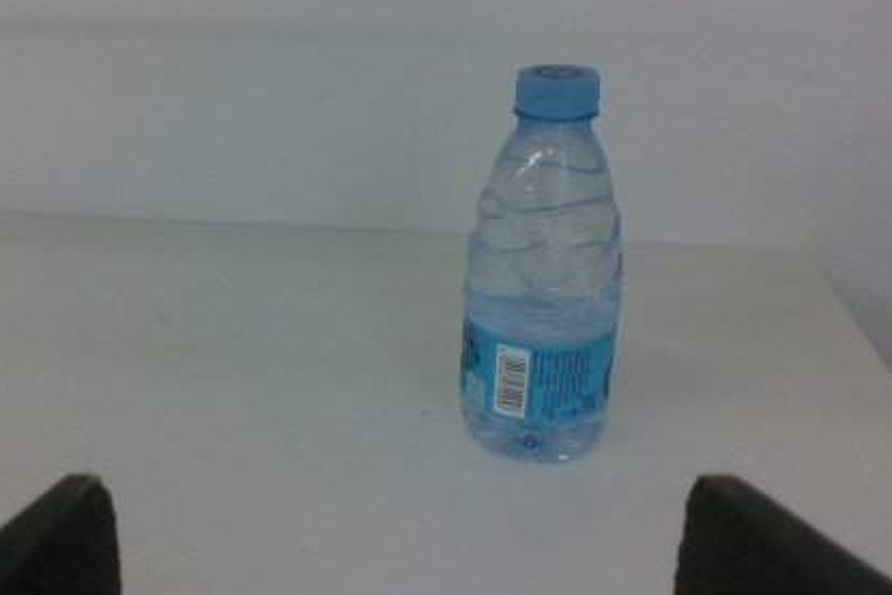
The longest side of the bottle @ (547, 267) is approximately 0.163 m.
